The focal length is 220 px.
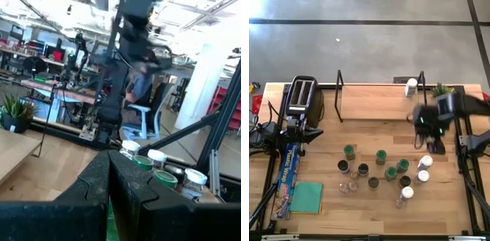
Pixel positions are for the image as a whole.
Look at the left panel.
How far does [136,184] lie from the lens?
0.070 m

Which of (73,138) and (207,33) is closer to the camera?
(73,138)

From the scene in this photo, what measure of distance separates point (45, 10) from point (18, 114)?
3985 mm

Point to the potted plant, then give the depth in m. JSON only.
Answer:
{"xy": [15, 109], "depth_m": 0.634}

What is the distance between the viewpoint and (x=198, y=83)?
4.115m

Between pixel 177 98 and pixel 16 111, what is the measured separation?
4227 millimetres

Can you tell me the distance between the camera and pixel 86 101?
2.351 m

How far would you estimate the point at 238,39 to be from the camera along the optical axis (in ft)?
13.256

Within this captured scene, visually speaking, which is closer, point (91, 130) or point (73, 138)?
point (73, 138)

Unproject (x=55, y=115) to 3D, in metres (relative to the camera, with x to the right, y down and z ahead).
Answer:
(-0.742, -0.057, 2.387)

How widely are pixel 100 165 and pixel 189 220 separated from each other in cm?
5.0

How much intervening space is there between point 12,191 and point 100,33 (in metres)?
4.113

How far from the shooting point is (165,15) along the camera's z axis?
14.232 feet

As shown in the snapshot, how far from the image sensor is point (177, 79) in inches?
178.74

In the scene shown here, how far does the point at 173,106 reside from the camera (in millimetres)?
4607

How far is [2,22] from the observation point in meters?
3.670

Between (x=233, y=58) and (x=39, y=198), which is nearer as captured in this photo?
(x=39, y=198)

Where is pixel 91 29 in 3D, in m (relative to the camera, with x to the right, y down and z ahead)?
(-0.542, -1.725, 4.058)
